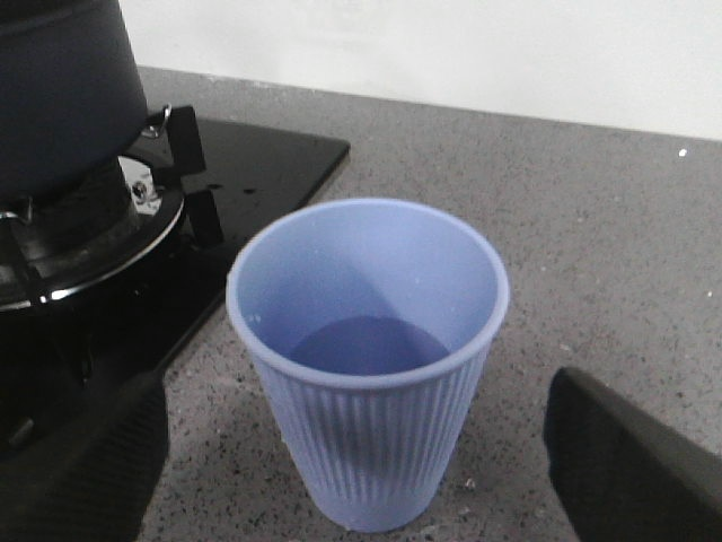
Operator: Check if pixel (x=539, y=51) is closer to camera than pixel (x=8, y=297). (Y/N)
Robot: N
Operator: what is distance between pixel (x=178, y=85) and pixel (x=84, y=398)
[cm] Leave out the unit.
Robot: 37.8
Operator: How much distance separates the camera from pixel (x=84, y=398) (cm)? Leave out the unit.
Robot: 25.3
